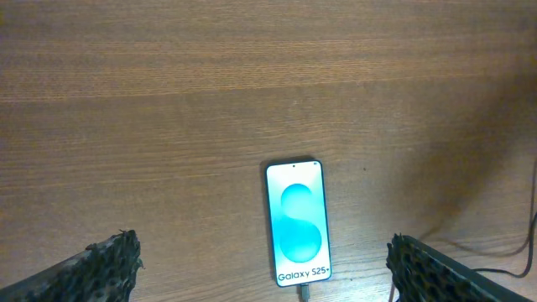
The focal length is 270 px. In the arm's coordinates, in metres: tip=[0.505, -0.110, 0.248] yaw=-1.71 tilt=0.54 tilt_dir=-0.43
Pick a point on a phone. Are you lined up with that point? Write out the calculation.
Phone: at (295, 183)
Where the gripper would land: (232, 189)
Offset right in the picture ≈ 0.080 m
Offset up in the picture ≈ 0.008 m
Picture right, in the arm's axes = (cos(yaw), sin(yaw)) = (cos(-1.71), sin(-1.71)) = (-0.139, -0.990)
Picture up, in the arm's axes = (-sin(yaw), cos(yaw)) = (0.990, -0.139)
Move = offset right * picture right + offset up * picture up = 0.080 * (-0.139, -0.990) + 0.008 * (0.990, -0.139) = (-0.003, -0.080) m
Goal = tip + move = (0.505, -0.110) + (-0.003, -0.080) = (0.502, -0.190) m
Distance to move = sqrt((-0.003)^2 + (-0.080)^2) = 0.080 m
Lined up (within 0.02 m)? 0.080 >= 0.02, so no
